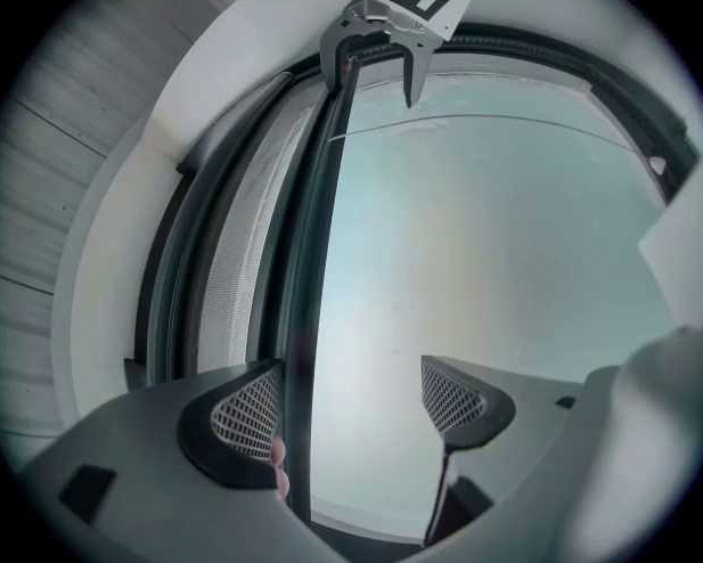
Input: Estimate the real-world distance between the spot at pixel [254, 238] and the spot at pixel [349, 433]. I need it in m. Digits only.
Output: 0.276
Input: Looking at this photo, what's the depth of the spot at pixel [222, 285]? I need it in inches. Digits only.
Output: 7.7
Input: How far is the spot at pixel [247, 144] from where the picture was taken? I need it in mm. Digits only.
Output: 192
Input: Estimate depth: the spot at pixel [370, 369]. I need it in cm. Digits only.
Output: 14.2
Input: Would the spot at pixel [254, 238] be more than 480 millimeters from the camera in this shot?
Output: no
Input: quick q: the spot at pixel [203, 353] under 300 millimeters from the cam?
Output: yes
